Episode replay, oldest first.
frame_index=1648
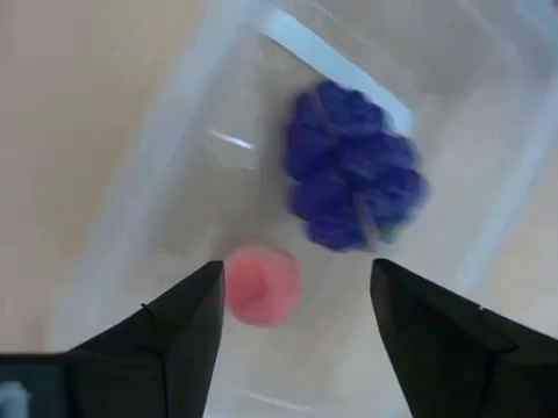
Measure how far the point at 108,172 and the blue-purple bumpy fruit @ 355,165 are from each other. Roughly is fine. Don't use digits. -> nine centimetres
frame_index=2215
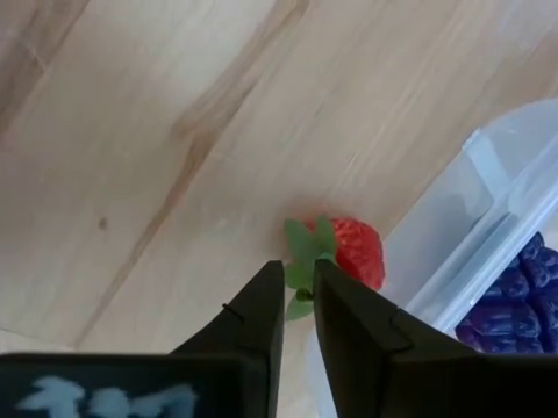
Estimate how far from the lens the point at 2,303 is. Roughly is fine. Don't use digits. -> ten centimetres
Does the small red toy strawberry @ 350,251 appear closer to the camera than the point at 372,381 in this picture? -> no
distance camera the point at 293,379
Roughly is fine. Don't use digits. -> seventeen centimetres
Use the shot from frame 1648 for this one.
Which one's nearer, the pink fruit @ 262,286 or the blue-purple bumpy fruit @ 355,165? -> the blue-purple bumpy fruit
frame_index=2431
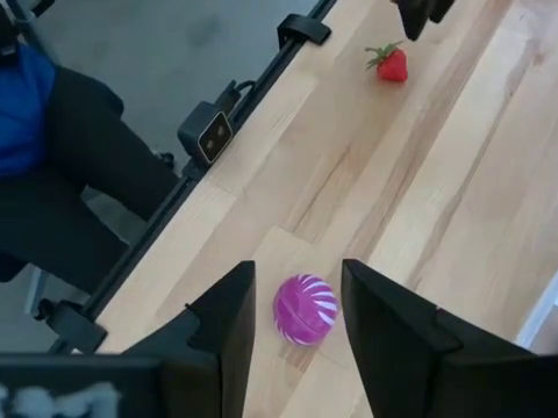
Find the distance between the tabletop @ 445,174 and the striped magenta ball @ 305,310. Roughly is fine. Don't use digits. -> twenty centimetres
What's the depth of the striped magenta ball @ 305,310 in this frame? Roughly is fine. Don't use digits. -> twenty-nine centimetres
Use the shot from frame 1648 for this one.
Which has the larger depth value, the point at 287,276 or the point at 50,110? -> the point at 287,276
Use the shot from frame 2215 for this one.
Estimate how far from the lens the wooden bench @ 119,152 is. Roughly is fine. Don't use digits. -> ten centimetres
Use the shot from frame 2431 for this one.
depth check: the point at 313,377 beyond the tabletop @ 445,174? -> no
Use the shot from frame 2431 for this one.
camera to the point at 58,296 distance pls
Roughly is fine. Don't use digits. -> one hundred nineteen centimetres
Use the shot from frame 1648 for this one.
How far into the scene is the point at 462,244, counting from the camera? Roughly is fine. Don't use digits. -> twenty-one centimetres
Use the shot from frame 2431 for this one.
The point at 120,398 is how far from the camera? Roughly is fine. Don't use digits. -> three centimetres
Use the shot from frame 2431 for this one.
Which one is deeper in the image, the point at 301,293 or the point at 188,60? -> the point at 188,60
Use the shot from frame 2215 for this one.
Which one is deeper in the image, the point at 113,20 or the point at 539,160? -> the point at 539,160
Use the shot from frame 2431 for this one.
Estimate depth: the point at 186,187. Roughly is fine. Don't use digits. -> thirty-nine centimetres
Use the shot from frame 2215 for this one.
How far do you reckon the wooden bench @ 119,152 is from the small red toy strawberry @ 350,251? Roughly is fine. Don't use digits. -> eight centimetres
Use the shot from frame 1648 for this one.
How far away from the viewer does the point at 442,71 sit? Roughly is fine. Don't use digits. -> eighteen centimetres
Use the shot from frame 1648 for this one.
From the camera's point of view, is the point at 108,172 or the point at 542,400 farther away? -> the point at 108,172
